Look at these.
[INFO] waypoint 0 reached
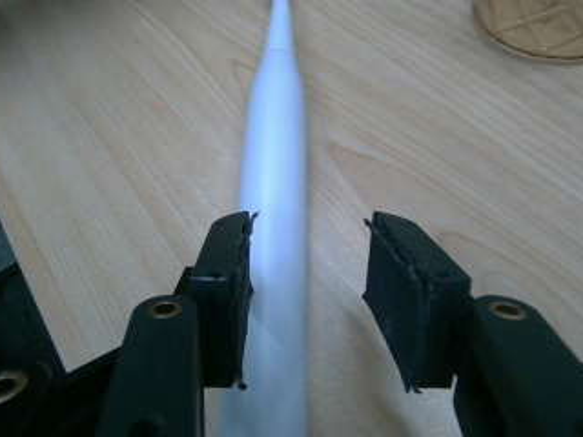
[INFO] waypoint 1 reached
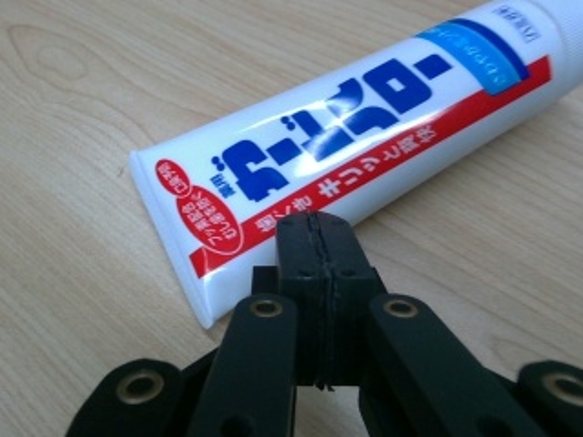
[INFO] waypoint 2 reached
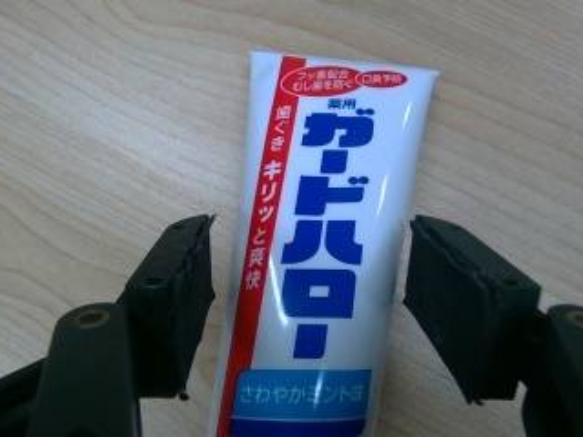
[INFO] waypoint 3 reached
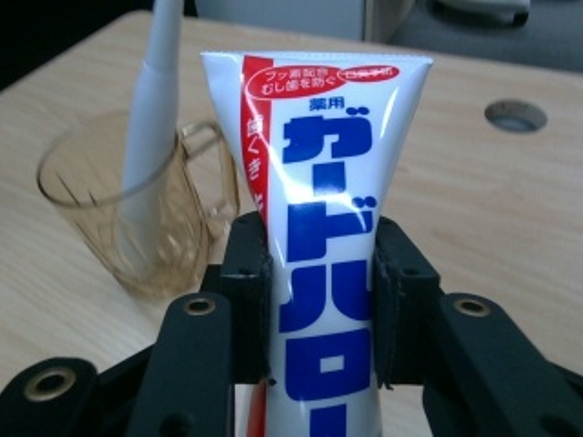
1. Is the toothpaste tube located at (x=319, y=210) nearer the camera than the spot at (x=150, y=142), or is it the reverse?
The toothpaste tube located at (x=319, y=210)
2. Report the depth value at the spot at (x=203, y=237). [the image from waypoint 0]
5.9 in
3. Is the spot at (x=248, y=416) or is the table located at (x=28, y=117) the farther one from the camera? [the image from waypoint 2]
The table located at (x=28, y=117)
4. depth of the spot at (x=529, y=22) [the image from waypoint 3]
64.1 in
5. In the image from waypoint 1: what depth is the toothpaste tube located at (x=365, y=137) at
4.4 in
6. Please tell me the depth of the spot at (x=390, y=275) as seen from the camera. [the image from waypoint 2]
3.4 in
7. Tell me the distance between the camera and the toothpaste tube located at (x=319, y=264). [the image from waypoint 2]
3.9 in
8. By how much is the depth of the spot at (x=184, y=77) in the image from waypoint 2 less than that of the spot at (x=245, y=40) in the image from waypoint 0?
2.5 in
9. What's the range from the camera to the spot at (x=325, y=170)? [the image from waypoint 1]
4.4 in
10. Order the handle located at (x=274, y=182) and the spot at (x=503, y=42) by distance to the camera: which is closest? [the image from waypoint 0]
The handle located at (x=274, y=182)
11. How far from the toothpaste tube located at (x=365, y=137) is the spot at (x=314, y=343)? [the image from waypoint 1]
2.4 in
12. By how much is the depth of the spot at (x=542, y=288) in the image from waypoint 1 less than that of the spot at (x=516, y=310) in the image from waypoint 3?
4.5 in
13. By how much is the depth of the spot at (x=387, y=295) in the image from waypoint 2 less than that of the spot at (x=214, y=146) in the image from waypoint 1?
1.3 in
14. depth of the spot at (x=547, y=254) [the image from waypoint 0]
5.4 in
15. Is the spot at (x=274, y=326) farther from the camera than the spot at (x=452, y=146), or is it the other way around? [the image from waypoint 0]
The spot at (x=452, y=146)
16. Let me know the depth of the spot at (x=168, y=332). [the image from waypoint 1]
4.5 in
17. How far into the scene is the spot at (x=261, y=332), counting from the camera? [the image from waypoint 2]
3.7 in
